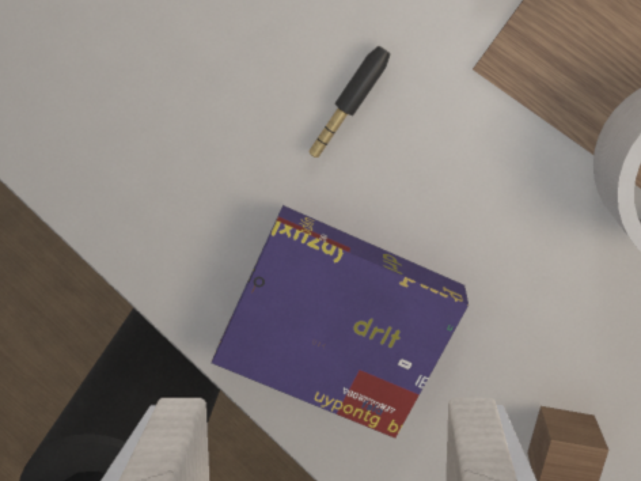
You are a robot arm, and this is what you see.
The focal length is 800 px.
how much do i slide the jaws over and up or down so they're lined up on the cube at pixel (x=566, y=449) Right by 4.4 inches and down by 7.4 inches
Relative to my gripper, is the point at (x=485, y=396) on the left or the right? Right
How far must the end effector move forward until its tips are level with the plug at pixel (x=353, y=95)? 11.6 inches
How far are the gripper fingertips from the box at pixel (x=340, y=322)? 12.1 inches
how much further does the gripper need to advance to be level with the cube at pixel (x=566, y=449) 11.0 inches
